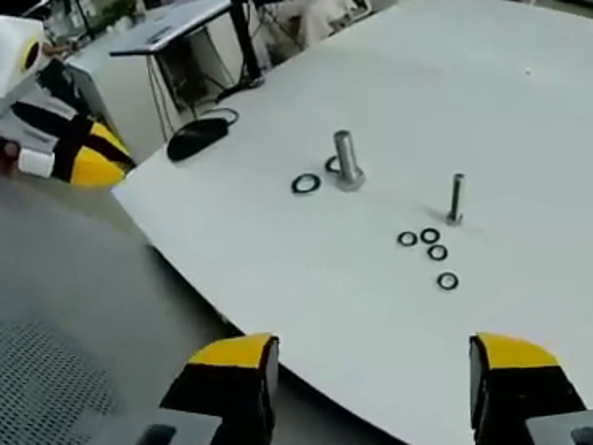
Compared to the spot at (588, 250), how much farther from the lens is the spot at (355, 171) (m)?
About 0.133 metres further away.

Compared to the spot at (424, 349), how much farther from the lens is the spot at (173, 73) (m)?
About 2.098 metres further away.

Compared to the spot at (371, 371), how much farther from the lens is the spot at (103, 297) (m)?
About 0.137 metres further away.

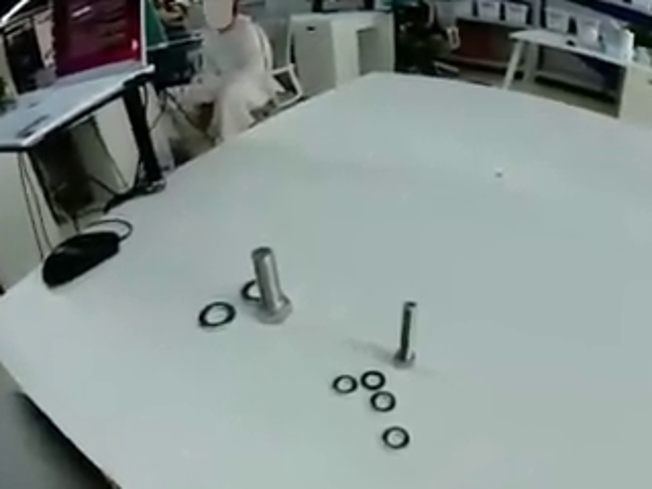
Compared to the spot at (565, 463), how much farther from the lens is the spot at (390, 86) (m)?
About 0.820 metres further away.

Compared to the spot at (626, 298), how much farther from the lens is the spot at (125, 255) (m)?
About 0.129 metres further away.

